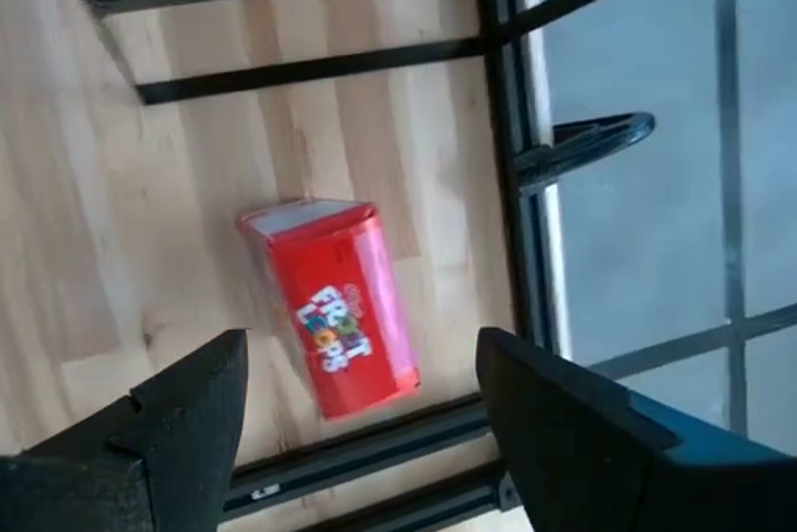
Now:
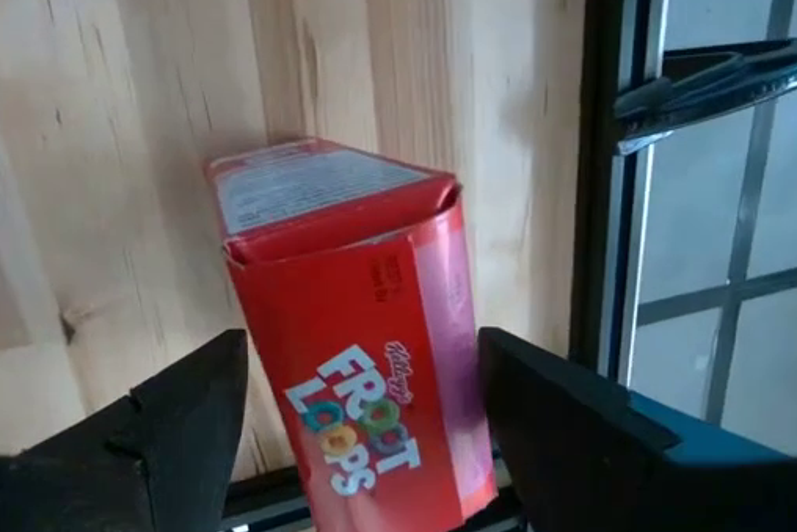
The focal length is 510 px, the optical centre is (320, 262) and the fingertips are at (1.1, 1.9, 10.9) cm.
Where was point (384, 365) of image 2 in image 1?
[345, 296]
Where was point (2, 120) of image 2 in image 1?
[110, 196]
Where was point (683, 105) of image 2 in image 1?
[561, 159]
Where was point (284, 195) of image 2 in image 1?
[292, 223]
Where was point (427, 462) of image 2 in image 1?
[374, 351]
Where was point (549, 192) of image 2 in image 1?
[482, 228]
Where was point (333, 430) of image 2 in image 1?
[321, 332]
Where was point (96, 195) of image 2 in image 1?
[167, 245]
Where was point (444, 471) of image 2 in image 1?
[384, 357]
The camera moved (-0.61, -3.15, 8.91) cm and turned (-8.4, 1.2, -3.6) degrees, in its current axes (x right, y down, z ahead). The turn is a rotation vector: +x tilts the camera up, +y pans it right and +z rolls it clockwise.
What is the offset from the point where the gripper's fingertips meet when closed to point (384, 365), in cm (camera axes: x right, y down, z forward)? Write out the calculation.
Match in image 1: (345, 296)
Lens distortion: small
Corrected for the turn = (345, 296) rotated by (8.4, -1.2, 3.6) degrees = (334, 222)
Parallax in y = 222 - 365 = -143 px
Pixels from centre = 222 - 262 = -40 px
Depth = (focal length * move down - pixels from centre * move ahead) / parallax = (510 * (-3.15) - (-40) * 8.91) / (-143) = (-1606.5 - (-356.4)) / (-143) = -1250.1 / (-143) = 8.7 cm
Right of the camera = (x - centre x) * depth / focal length = (384 - 320) * 8.7 / 510 = 1.1 cm
Down from the camera = (y - centre y) * depth / focal length = (365 - 262) * 8.7 / 510 = 1.8 cm
Offset = (right, down, depth) - fingertips = (1.1, 1.8, 8.7) - (1.1, 1.9, 10.9) = (0.0, -0.1, -2.2) cm
Between the fingers? yes
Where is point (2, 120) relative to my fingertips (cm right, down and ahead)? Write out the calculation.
Match in image 1: (110, 196)
Lens distortion: small
Corrected for the turn = (110, 196) rotated by (8.4, -1.2, 3.6) degrees = (97, 103)
Parallax in x = 97 - 2 = 95 px
Pixels from centre = 97 - 320 = -223 px
Depth = (focal length * move right - pixels from centre * move ahead) / parallax = (510 * (-0.61) - (-223) * 8.91) / 95 = (-311.1 - (-1986.93)) / 95 = 1675.83 / 95 = 17.6 cm
Right of the camera ~ -11.1 cm
Down from the camera ~ -5.0 cm
Offset = (right, down, depth) - fingertips = (-11.1, -5.0, 17.6) - (1.1, 1.9, 10.9) = (-12.2, -6.9, 6.7) cm
Between the fingers? no
